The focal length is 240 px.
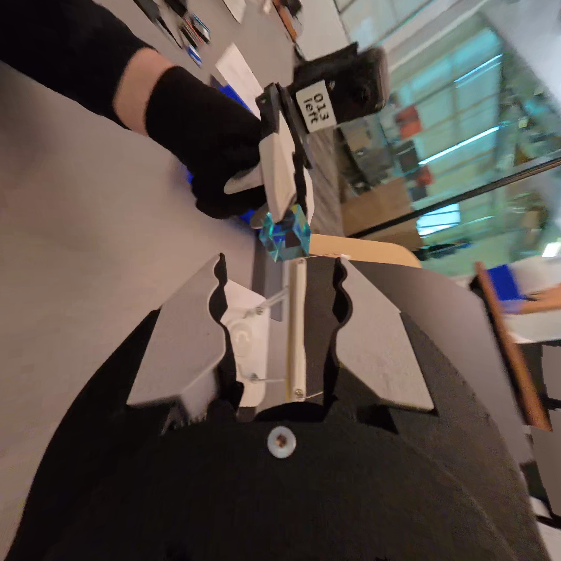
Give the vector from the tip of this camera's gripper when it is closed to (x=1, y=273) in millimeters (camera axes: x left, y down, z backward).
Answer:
(278, 8, -81)

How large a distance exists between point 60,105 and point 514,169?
6158 millimetres

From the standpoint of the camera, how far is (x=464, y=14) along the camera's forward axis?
11.038 feet

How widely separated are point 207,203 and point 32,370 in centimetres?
24.0

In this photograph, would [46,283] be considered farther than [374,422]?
Yes

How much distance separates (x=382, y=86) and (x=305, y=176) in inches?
3.71

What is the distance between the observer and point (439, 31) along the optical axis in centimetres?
351.6

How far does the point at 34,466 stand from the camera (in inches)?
8.62

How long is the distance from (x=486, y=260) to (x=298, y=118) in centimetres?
519.6

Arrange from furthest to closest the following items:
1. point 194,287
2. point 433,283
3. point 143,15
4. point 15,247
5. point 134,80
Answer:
point 143,15 → point 433,283 → point 15,247 → point 134,80 → point 194,287

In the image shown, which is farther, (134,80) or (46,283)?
(46,283)

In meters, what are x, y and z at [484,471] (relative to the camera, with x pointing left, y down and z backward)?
(-0.042, 0.040, -0.049)

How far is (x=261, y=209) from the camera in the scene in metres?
0.218

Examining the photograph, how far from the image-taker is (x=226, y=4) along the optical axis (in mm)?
823

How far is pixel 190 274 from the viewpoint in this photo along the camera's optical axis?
41.2cm

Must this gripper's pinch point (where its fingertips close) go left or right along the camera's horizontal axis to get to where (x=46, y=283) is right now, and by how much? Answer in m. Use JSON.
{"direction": "left", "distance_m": 0.257}

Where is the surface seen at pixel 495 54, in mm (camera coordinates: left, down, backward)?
(-3361, -3539, -3686)

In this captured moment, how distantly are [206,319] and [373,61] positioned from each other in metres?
0.233

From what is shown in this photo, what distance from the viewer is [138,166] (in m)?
0.385

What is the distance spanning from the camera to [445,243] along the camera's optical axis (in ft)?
14.766

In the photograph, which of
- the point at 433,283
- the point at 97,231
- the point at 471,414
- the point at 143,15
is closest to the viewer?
the point at 471,414

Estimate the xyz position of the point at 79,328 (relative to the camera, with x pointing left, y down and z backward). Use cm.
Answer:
(23.1, 5.5, -27.1)

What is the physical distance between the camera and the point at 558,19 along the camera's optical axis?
8.681 ft

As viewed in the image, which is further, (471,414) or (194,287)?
(194,287)

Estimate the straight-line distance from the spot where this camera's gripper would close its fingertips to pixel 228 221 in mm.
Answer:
408

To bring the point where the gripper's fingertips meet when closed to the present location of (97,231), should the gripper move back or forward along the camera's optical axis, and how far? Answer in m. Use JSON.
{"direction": "forward", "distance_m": 0.160}

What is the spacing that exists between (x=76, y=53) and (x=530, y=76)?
175.80 inches
